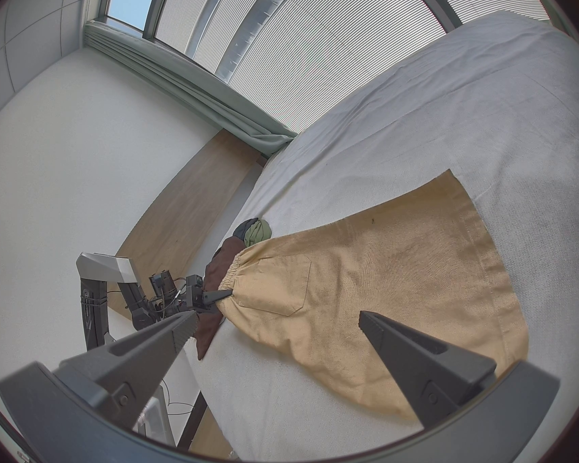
Is the surface at [238, 210] nearer to the point the photo was taken from than the surface at [378, 225]? Reply YES or NO.
NO
depth check: the surface at [279, 145] beyond the surface at [167, 334]? Reply YES or NO.
YES
Report the depth value at the surface at [367, 210].
Close to 27.1 cm.
What's the spatial distance between the surface at [378, 225] and the surface at [167, 334]?
I'd say 27.4 cm.
How far back from the lens is the surface at [267, 242]?
It's about 39.1 cm away.
How far off is the surface at [177, 244] from whoever took this picture?
It's about 89.1 cm away.
